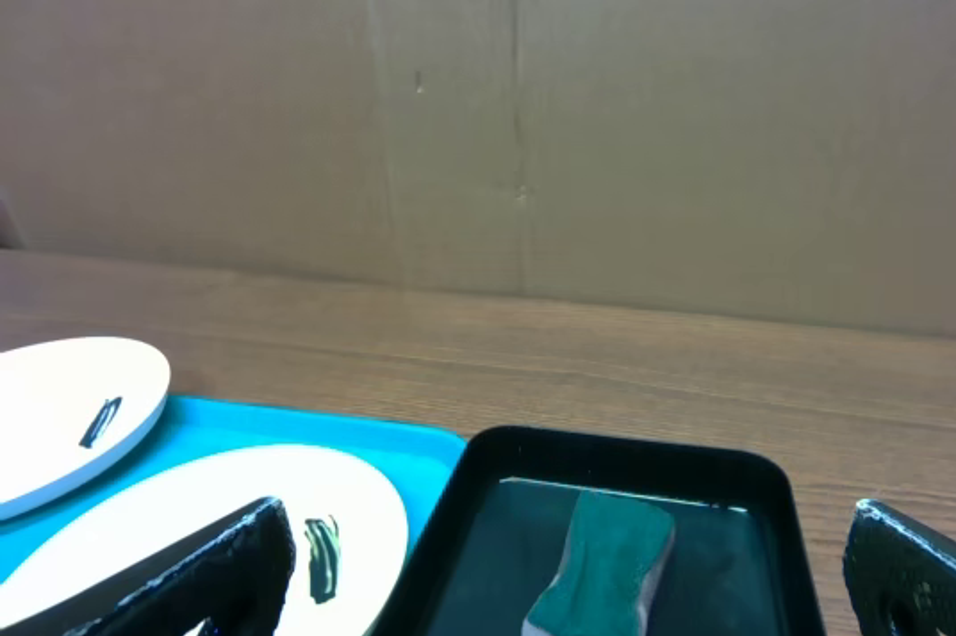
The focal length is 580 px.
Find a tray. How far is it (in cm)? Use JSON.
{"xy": [204, 426], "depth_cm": 42.1}
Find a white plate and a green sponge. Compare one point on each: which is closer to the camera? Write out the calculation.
White plate: pixel (330, 489), depth ≈ 34.8 cm
Green sponge: pixel (593, 606), depth ≈ 26.0 cm
Comparison: 26.0 < 34.8
Closer to the camera: green sponge
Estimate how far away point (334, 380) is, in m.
0.488
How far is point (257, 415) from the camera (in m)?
0.422
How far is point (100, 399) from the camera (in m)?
0.425
